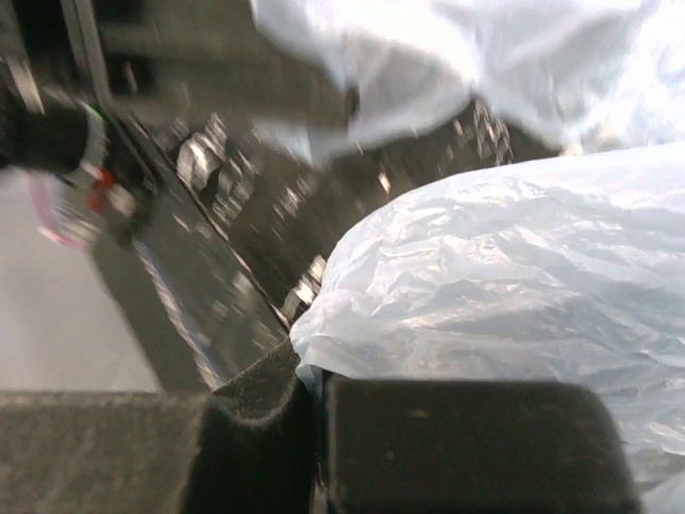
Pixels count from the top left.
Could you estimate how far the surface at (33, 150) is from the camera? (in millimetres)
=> about 345 millimetres
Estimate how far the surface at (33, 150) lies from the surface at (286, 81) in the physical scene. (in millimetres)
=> about 286 millimetres
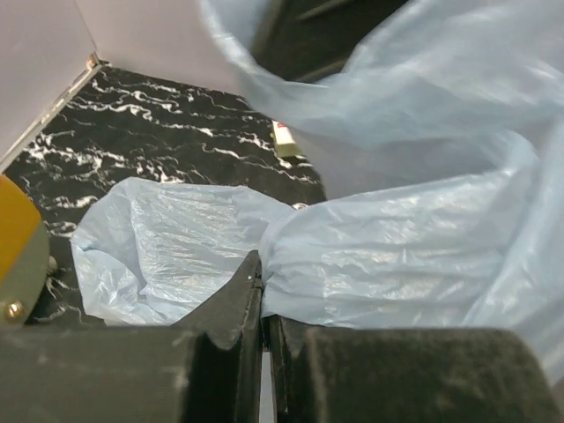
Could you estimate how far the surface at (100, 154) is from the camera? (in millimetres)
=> about 657 millimetres
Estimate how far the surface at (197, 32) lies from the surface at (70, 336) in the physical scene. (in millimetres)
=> about 756 millimetres
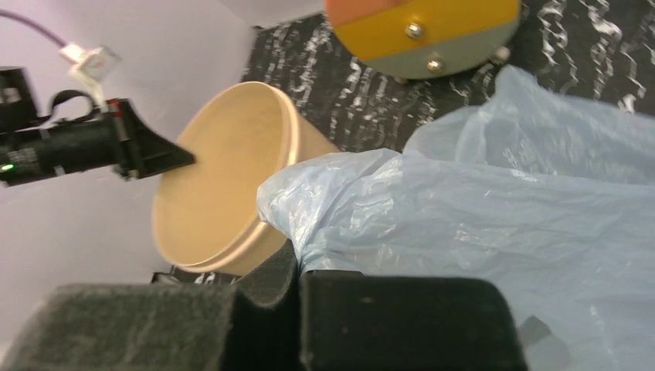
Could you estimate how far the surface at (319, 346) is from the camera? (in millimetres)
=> about 31 millimetres
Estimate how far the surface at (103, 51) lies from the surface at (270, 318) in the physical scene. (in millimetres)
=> about 455 millimetres
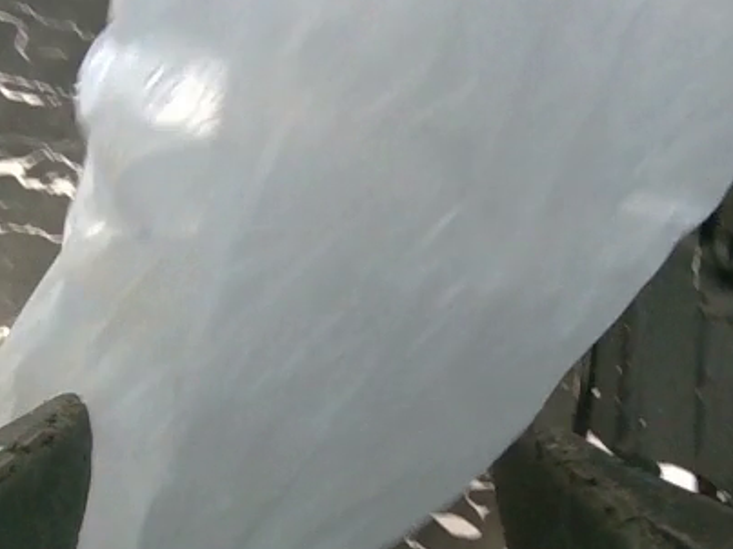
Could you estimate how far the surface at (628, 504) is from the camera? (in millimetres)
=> about 94 millimetres
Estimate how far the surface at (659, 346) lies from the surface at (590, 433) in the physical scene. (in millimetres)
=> about 54 millimetres
